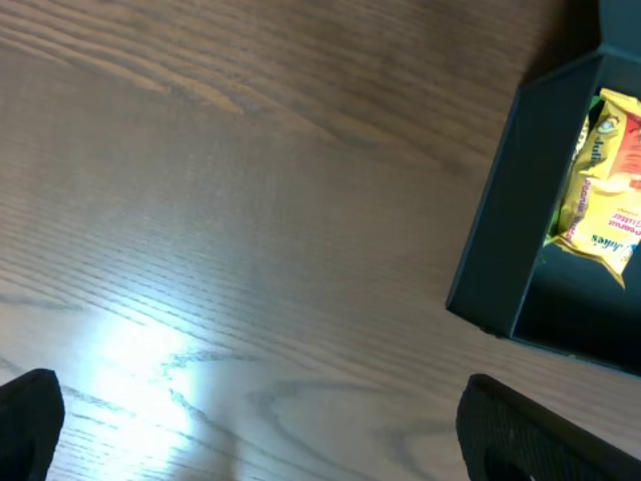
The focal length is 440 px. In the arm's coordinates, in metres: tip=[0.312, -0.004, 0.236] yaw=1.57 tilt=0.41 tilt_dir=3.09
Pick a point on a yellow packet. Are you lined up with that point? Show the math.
Yellow packet: pixel (632, 142)
Going straight down, the gripper lands at: (247, 268)
Offset right in the image ≈ 0.242 m
Offset up in the image ≈ 0.091 m
Image right, in the arm's axes = (cos(yaw), sin(yaw)) = (cos(1.57), sin(1.57)) = (0.001, 1.000)
Image up, in the arm's axes = (-sin(yaw), cos(yaw)) = (-1.000, 0.001)
Move = offset right × image right + offset up × image up = 0.242 × (0.001, 1.000) + 0.091 × (-1.000, 0.001) = (-0.091, 0.242) m
New position = tip + move = (0.312, -0.004) + (-0.091, 0.242) = (0.221, 0.238) m
Distance to move = √((-0.091)² + 0.242²) = 0.259 m
Lined up (within 0.02 m)? 0.259 ≥ 0.02, so no
